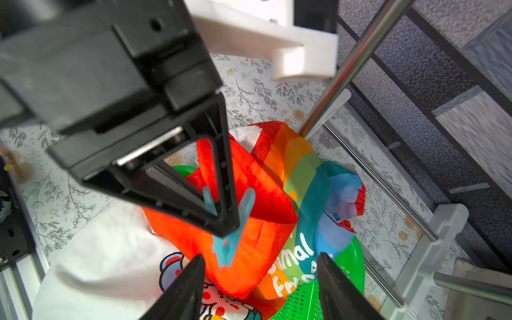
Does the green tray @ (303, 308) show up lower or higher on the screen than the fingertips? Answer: lower
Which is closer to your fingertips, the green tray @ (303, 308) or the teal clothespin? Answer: teal clothespin
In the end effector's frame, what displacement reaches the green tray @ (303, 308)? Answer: right 82 mm, then down 293 mm, then forward 124 mm
